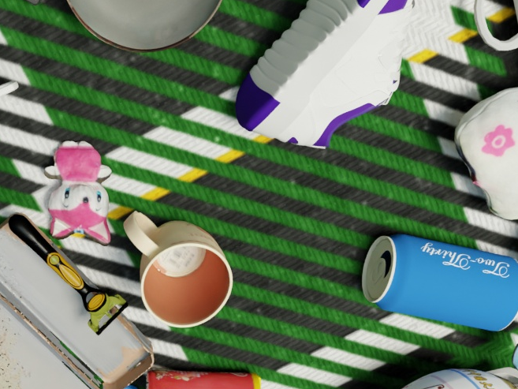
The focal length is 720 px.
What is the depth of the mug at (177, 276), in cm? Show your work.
Edges: (177, 220), (177, 328)
Physical span ≈ 10.3 cm
Span in pixels = 328 − 220 = 108 px
Depth = focal length × physical span ÷ span in pixels = 720 × 10.3 ÷ 108 = 68.7 cm
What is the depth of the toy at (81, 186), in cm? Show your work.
Edges: (66, 141), (66, 237)
Physical span ≈ 9.3 cm
Span in pixels = 237 − 141 = 96 px
Depth = focal length × physical span ÷ span in pixels = 720 × 9.3 ÷ 96 = 69.8 cm
